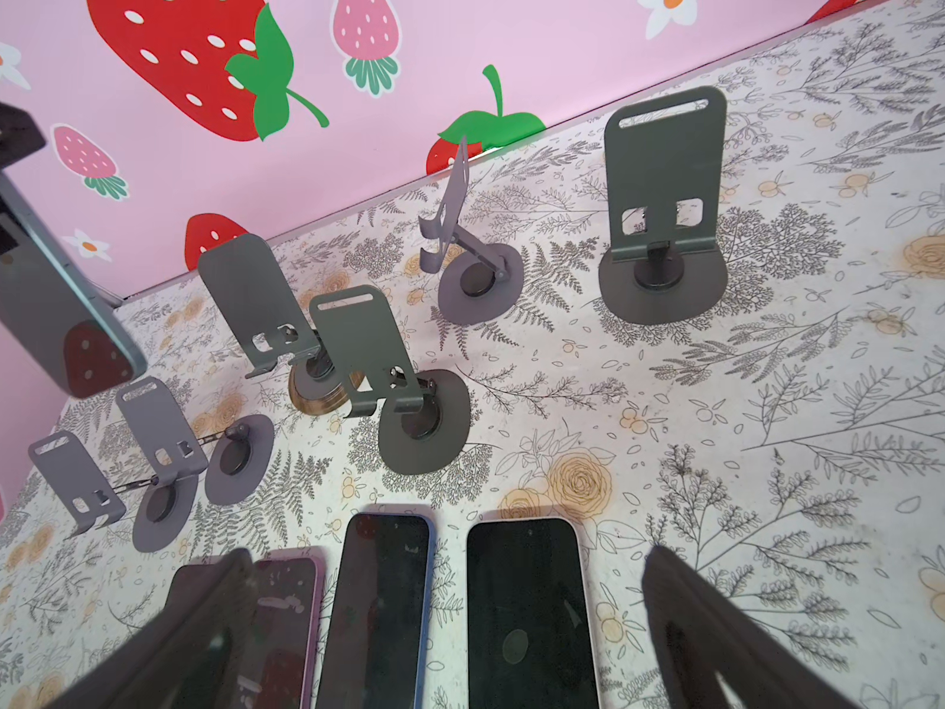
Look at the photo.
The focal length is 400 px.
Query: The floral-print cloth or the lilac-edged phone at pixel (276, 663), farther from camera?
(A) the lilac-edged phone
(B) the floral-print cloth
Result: A
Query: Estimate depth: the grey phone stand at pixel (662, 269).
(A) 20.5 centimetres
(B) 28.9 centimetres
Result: B
